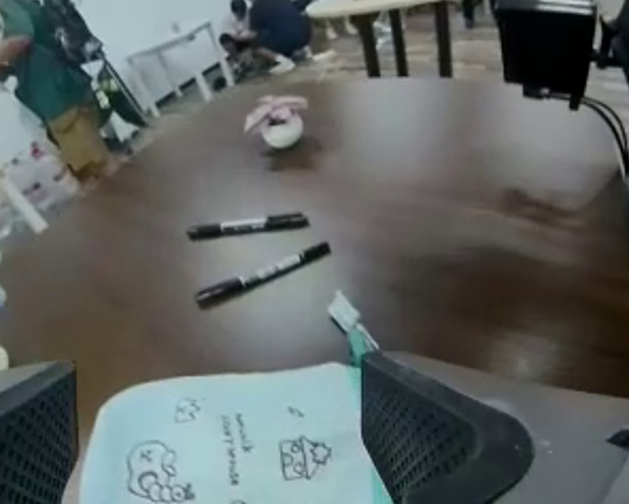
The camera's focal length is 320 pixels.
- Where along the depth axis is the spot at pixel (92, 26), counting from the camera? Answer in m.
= 2.193
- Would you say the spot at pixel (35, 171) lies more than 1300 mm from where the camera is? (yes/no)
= yes
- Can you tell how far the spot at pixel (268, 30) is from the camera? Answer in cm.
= 296.7
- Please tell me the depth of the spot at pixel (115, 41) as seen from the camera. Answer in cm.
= 246.6
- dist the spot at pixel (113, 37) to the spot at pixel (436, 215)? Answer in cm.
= 370.8
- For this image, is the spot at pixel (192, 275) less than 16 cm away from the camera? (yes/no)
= no
